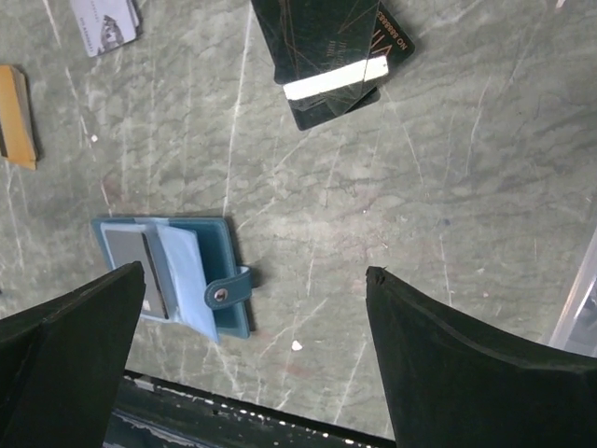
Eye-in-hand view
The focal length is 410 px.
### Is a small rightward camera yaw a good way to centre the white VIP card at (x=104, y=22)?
No

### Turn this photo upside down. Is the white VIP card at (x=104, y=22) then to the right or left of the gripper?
Right

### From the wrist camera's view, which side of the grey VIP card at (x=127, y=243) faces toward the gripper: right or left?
Right

